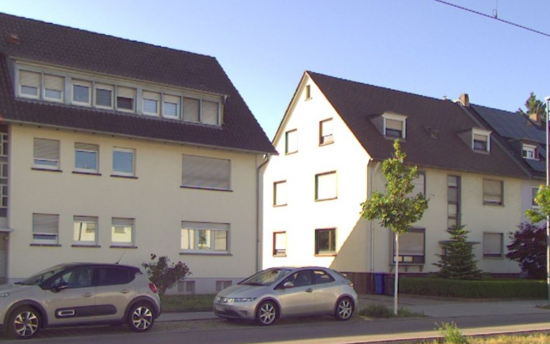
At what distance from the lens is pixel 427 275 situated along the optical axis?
26.8m

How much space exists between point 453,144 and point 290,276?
71.4 ft

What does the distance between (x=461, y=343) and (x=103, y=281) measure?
7222 millimetres

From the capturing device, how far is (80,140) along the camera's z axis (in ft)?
74.5

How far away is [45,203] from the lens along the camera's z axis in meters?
21.5

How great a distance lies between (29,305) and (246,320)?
5157 mm

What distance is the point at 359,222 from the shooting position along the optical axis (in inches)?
1205

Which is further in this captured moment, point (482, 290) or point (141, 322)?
point (482, 290)

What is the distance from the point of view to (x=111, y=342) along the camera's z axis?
33.4ft

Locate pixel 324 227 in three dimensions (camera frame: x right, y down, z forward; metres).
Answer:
(2.64, 2.99, 33.82)

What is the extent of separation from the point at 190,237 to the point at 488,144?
19.7m

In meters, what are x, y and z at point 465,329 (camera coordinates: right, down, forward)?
(3.77, 3.01, 12.22)

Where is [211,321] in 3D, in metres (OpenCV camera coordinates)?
(-1.51, 3.42, 14.19)

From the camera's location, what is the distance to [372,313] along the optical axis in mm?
16940

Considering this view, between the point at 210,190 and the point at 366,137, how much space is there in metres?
9.68

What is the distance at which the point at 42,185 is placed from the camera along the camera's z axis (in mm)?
21549

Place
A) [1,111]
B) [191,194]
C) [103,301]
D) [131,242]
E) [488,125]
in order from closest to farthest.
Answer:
[103,301] < [1,111] < [131,242] < [191,194] < [488,125]

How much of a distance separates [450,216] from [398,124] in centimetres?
561

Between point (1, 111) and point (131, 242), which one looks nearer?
point (1, 111)

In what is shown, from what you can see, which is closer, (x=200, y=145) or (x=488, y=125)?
(x=200, y=145)

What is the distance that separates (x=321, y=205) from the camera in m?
33.2

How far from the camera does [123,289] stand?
12847 mm

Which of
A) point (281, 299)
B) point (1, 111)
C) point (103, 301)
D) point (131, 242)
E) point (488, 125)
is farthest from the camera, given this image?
point (488, 125)
